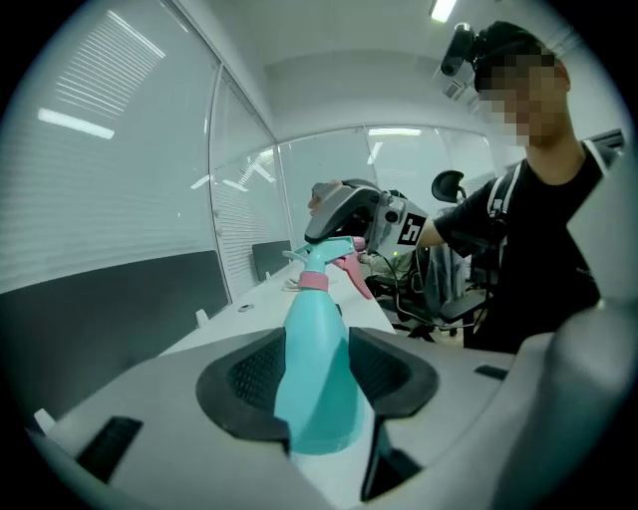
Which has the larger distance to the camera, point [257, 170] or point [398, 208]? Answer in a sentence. Point [257, 170] is further.
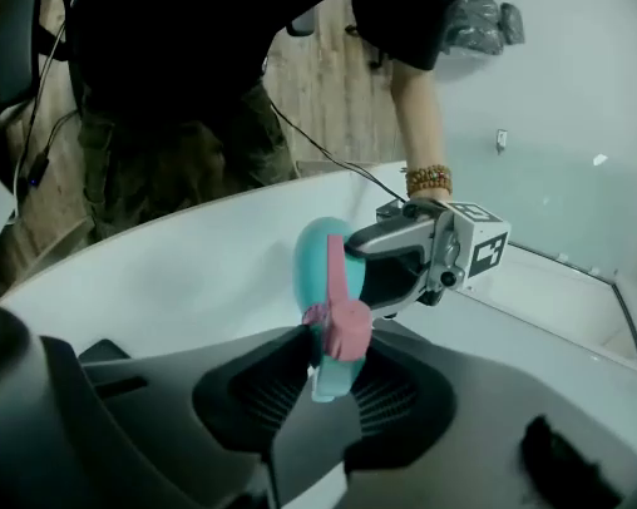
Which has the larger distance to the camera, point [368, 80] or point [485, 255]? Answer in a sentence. Point [368, 80] is further.
